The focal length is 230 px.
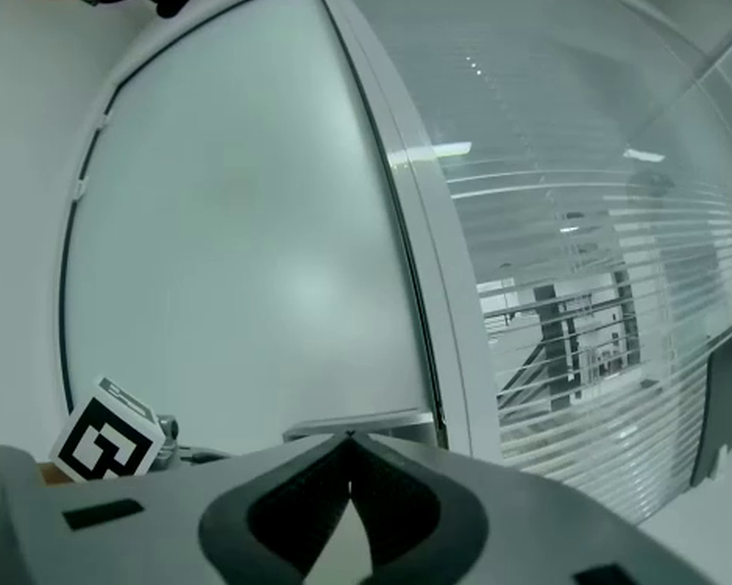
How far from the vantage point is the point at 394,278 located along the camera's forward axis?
0.896 ft

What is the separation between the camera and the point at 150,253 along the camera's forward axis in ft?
1.089

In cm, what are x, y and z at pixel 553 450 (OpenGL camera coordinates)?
(22.7, -18.1, -20.4)

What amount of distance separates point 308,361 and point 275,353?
0.045 metres

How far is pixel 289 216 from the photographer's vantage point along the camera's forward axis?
0.302m

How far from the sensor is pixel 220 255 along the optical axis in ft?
1.012

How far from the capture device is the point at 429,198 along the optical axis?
244mm

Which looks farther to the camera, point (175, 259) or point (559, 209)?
point (175, 259)

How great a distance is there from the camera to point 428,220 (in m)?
0.240

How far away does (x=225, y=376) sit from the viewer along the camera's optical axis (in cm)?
28.2

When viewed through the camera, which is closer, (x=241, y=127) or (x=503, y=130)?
(x=503, y=130)

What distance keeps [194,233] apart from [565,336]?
20.88 inches

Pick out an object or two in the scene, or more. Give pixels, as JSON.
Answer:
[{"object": "glass door", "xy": [245, 256]}]

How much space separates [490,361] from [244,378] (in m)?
0.296

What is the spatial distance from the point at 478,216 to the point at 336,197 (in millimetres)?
175

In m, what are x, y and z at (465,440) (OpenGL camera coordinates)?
(0.101, -0.144, -0.198)

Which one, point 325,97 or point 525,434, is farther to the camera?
point 325,97

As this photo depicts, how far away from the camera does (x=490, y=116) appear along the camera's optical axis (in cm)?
27.2
